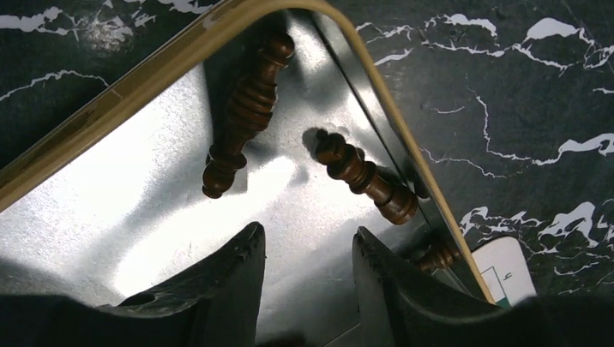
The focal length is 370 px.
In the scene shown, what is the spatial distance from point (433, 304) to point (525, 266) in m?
0.21

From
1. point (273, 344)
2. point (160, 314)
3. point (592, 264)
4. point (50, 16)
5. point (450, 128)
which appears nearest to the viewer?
point (160, 314)

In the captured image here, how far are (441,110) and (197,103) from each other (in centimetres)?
10.8

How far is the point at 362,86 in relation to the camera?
6.08 inches

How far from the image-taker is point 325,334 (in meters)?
0.22

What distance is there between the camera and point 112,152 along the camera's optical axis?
0.475 feet

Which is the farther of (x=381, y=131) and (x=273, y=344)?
(x=273, y=344)

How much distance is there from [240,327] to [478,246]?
0.17 metres

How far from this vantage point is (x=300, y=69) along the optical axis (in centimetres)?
14.7

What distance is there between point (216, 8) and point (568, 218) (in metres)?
0.24

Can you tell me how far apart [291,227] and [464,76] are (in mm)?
106

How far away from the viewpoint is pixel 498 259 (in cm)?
23.0

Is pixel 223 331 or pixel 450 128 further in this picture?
pixel 450 128

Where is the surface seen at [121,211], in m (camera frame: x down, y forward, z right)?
(0.016, 0.158, -0.079)

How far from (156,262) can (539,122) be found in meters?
0.20

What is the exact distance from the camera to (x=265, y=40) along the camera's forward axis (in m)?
0.13

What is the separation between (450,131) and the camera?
179 millimetres

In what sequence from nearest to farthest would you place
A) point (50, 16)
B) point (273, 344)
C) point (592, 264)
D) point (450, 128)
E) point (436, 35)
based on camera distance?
point (50, 16)
point (436, 35)
point (450, 128)
point (273, 344)
point (592, 264)

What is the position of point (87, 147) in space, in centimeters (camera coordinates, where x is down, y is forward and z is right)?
(-0.6, 8.9, -5.3)

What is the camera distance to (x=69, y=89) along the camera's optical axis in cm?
13.4

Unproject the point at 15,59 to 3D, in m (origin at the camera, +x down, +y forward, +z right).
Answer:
(-0.038, 0.127, -0.098)

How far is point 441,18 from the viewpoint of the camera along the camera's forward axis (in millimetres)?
153
